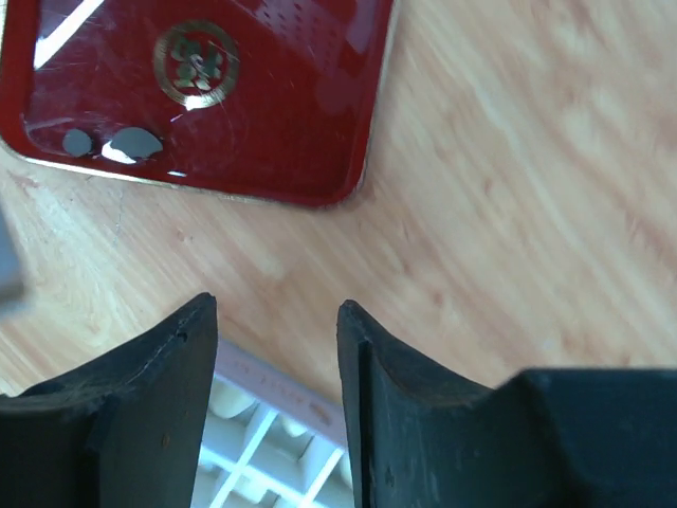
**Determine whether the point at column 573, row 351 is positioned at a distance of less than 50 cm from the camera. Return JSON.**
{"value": true}

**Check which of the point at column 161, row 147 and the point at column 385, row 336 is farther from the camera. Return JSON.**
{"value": "point at column 161, row 147"}

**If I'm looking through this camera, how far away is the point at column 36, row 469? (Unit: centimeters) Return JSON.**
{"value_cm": 5}

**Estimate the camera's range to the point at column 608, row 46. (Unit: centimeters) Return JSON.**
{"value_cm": 31}

